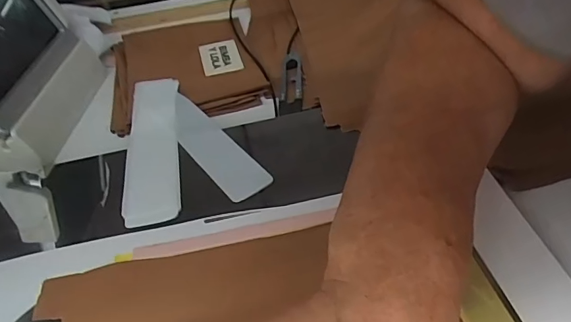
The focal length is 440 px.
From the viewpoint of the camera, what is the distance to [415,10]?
0.955 feet

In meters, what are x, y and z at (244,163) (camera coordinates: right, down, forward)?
(-0.032, 0.002, 0.344)

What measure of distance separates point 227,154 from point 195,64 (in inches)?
6.53

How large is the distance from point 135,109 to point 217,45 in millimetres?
125

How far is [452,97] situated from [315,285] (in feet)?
0.434

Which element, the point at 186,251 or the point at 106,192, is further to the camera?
the point at 106,192

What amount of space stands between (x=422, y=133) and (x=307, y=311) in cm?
11.2

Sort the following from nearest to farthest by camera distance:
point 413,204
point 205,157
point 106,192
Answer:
point 413,204
point 205,157
point 106,192

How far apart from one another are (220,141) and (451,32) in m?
0.191

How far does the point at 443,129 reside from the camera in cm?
23.5

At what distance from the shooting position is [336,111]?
1.260ft

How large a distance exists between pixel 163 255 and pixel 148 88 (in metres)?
0.211

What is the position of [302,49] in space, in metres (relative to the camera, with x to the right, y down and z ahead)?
(0.018, -0.117, 0.466)

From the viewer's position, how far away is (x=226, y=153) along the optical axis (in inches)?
13.90

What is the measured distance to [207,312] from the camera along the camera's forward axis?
255mm

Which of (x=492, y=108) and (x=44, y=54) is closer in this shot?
(x=492, y=108)

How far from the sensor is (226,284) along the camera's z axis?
26.4 cm

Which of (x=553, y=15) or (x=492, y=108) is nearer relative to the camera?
(x=553, y=15)

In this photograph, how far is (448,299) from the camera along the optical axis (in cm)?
19.7

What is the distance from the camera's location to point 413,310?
0.626ft

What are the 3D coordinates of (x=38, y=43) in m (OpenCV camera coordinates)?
(-0.229, -0.108, 0.410)

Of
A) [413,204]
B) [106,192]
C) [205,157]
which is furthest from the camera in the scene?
[106,192]

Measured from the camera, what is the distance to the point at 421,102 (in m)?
0.254
